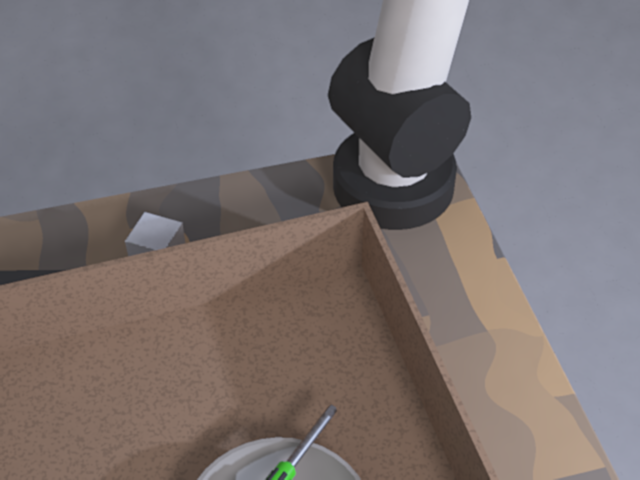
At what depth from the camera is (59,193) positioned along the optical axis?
6.630ft

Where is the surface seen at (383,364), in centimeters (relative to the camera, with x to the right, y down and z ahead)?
(5.0, 9.8, 82.8)

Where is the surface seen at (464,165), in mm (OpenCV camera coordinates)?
(284, -147, 2066)

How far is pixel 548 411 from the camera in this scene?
0.802 m

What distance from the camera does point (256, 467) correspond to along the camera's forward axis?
75.0 cm

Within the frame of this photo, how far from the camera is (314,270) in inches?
34.74

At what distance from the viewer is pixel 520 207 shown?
1.988 meters

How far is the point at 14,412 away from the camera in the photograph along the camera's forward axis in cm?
80.0

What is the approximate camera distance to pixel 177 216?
37.08 inches

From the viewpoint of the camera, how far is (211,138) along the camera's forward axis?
2123 millimetres

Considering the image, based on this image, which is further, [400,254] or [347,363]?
[400,254]

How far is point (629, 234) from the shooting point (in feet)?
6.365

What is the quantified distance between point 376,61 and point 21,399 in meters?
0.385

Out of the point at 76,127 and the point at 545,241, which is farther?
the point at 76,127

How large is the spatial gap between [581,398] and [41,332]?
109.4 cm

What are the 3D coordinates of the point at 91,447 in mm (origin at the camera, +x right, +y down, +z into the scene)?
(-170, 154, 780)

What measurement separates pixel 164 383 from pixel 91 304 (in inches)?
3.38

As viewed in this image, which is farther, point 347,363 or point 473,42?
point 473,42

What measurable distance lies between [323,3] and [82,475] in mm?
1825

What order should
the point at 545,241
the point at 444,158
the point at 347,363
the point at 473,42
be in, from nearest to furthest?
1. the point at 347,363
2. the point at 444,158
3. the point at 545,241
4. the point at 473,42

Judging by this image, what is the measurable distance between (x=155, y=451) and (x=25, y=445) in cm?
9.8

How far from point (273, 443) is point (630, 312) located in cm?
121.4

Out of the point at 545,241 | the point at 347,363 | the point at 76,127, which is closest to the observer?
the point at 347,363
